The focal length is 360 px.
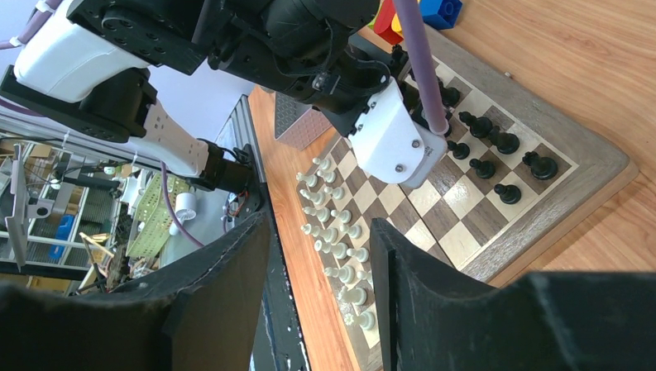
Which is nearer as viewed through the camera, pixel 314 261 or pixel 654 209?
pixel 654 209

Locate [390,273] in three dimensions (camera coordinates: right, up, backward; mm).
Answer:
(16, -22, -89)

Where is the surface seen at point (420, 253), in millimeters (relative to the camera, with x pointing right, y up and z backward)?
(25, -19, -97)

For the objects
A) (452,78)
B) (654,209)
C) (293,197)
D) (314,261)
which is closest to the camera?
(654,209)

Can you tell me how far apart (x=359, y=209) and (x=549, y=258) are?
0.658 ft

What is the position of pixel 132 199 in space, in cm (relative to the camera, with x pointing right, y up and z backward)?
(-82.3, -5.9, -150.2)

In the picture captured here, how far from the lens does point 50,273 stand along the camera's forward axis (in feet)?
12.763

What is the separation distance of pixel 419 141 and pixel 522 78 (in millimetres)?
172

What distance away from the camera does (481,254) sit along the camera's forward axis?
0.935ft

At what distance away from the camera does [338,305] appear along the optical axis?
1.321ft

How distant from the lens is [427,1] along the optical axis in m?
0.413

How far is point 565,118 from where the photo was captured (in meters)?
0.262

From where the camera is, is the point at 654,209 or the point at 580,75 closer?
the point at 654,209

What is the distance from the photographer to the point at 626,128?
0.250m

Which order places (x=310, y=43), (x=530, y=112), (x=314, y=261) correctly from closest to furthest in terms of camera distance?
1. (x=310, y=43)
2. (x=530, y=112)
3. (x=314, y=261)

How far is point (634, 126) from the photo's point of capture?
24.7 cm

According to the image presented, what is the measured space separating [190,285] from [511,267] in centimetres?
26.2

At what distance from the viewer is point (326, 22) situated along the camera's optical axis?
186 mm

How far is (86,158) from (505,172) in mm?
929

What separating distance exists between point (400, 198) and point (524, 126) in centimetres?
13.5

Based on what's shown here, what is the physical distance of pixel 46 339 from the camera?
37 mm

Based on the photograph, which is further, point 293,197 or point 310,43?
point 293,197

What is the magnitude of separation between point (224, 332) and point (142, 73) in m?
0.420
